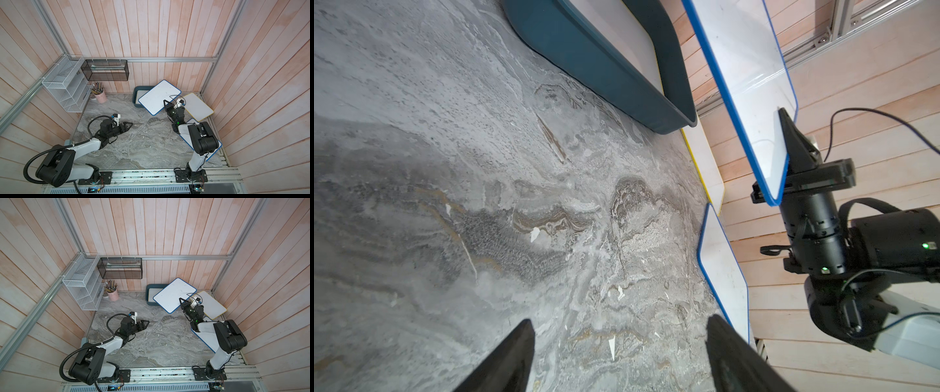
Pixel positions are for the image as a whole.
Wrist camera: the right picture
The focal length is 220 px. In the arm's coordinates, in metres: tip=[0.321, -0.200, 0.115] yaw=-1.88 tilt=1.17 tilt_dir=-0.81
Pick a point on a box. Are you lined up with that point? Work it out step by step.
Box: at (602, 68)
Going straight down, the gripper lands at: (513, 322)
Gap right in the image: about 0.025 m
Gap up in the image: about 0.242 m
Image right, in the arm's axes = (cos(yaw), sin(yaw)) = (cos(-1.88), sin(-1.88)) = (-0.304, -0.953)
Image up, in the arm's axes = (-sin(yaw), cos(yaw)) = (0.953, -0.304)
Move = gap right * image right + gap up * image up = 0.025 * (-0.304, -0.953) + 0.242 * (0.953, -0.304) = (0.223, -0.097) m
Target = tip + move = (0.321, -0.200) + (0.223, -0.097) = (0.544, -0.297) m
Length of the move = sqrt(0.223^2 + (-0.097)^2) = 0.243 m
Lined up (within 0.02 m)? 0.243 >= 0.02, so no
